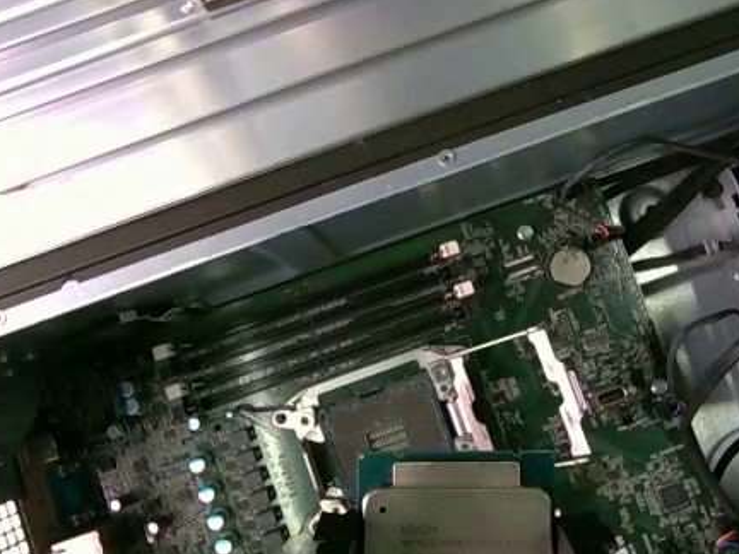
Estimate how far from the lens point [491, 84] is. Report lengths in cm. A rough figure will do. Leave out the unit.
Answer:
37
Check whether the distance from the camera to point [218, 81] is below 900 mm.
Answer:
yep
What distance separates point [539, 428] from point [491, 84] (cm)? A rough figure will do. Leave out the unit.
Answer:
18
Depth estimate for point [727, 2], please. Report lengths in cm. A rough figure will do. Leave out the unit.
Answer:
35
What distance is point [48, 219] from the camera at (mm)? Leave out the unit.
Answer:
389
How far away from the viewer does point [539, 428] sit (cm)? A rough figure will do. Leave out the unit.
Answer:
33
